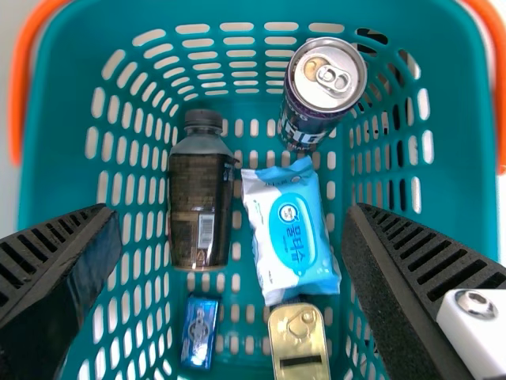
(1) Do you know how wide the dark bottle @ (198, 198) is?
Solution: Around 64 millimeters across.
(2) Can you tell how far the can @ (320, 96) is from the camera?
Solution: It's roughly 216 millimeters from the lens.
(3) What gripper opening do I need for the white-blue wipes pack @ (293, 233)?
Solution: 73 millimeters, roughly.
(4) distance from camera to the yellow tin @ (300, 340)?
Solution: Estimated at 310 millimeters.
